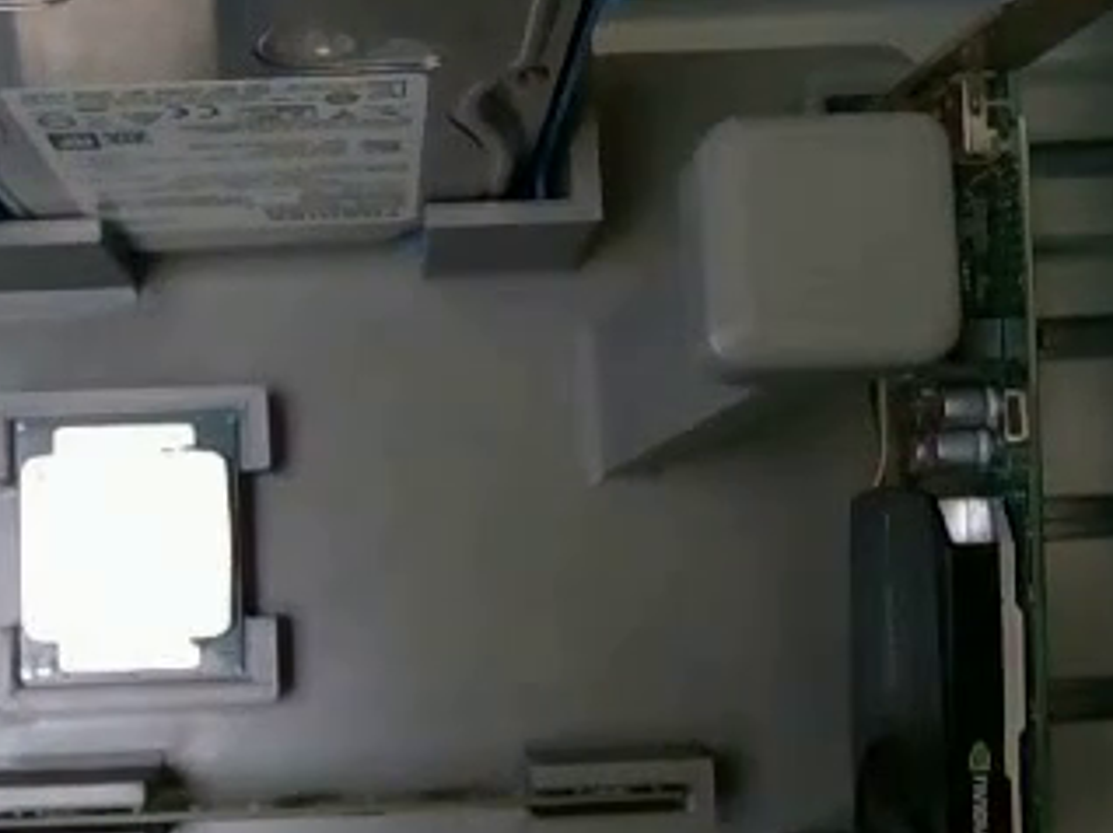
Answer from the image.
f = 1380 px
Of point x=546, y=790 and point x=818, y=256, point x=546, y=790 is lower.
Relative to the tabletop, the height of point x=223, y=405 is 2 centimeters.
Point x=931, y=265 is 15 centimeters above the tabletop.
